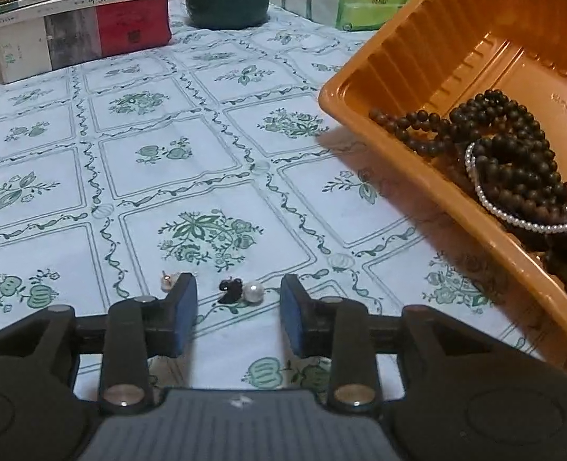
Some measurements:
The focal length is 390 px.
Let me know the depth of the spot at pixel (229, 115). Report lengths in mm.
284mm.
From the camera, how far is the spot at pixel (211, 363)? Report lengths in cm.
14.3cm.
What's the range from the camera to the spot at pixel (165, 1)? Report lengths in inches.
15.4in.
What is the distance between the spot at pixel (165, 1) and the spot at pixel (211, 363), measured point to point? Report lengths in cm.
42.0cm.
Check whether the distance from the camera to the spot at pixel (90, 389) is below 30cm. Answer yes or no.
Yes.
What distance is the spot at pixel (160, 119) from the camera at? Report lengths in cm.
27.6cm.
